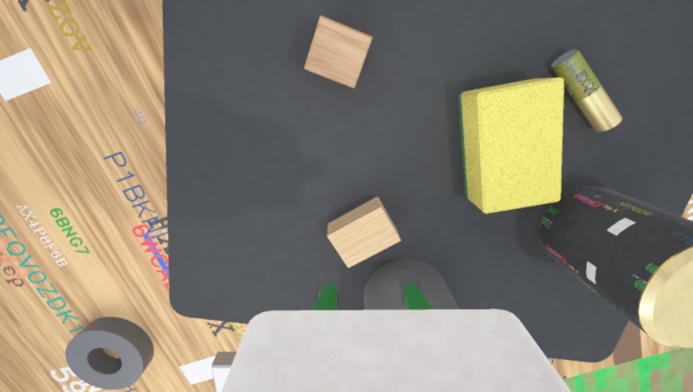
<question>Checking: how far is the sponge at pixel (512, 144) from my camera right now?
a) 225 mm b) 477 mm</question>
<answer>a</answer>
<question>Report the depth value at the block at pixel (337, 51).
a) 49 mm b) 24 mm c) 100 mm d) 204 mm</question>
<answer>d</answer>
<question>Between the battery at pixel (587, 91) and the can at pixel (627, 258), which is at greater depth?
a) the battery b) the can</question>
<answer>a</answer>
